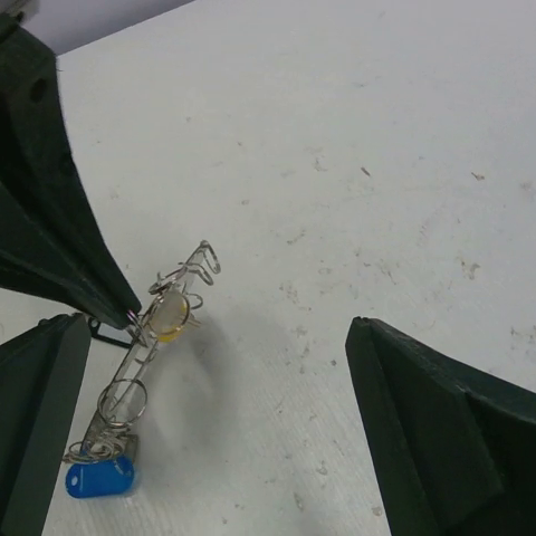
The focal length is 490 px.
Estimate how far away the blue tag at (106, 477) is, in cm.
31.5
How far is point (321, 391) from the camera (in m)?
0.32
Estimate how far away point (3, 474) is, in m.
0.10
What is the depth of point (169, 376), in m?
0.35
